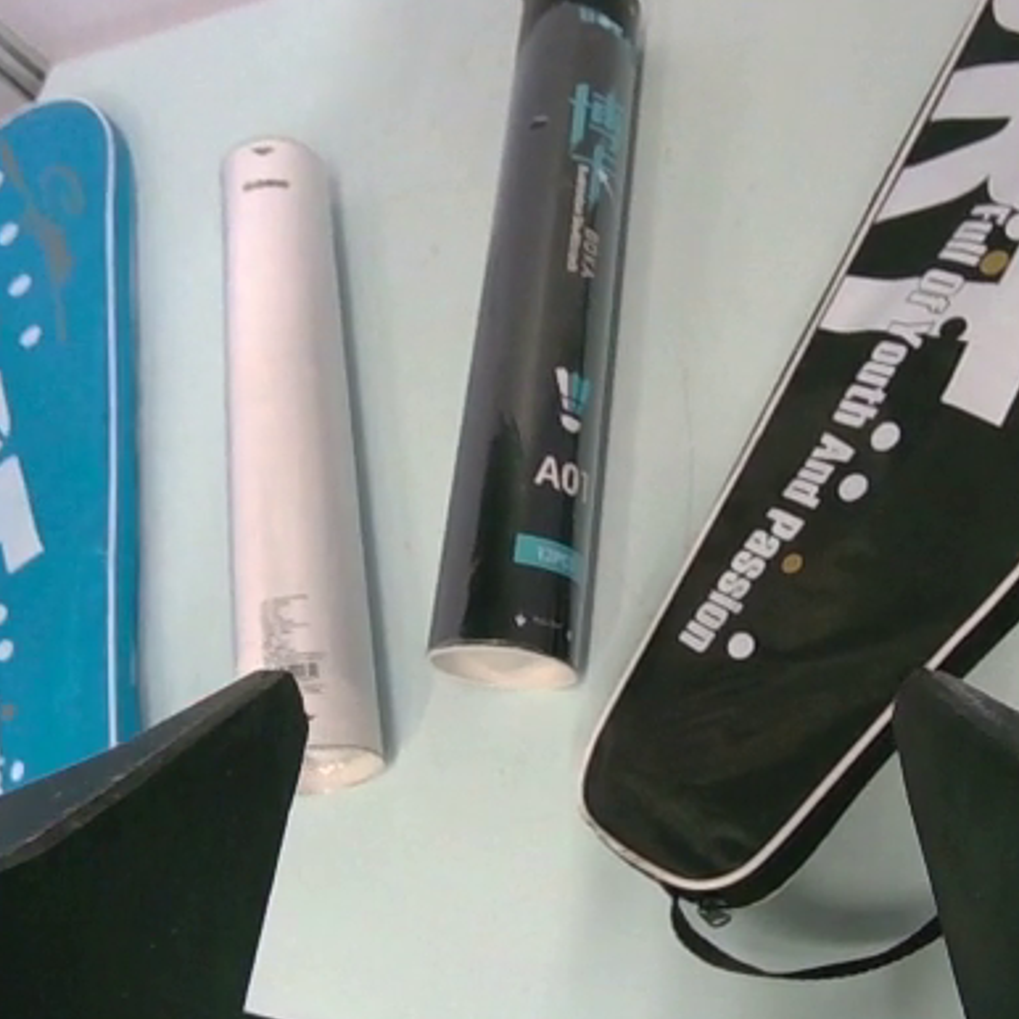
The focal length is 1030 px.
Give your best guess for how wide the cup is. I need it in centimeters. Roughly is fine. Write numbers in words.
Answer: Not in this picture.
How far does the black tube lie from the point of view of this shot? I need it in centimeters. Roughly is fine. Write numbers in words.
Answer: Forty-eight centimetres.
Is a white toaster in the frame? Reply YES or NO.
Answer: NO.
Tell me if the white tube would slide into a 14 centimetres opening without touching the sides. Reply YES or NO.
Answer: YES.
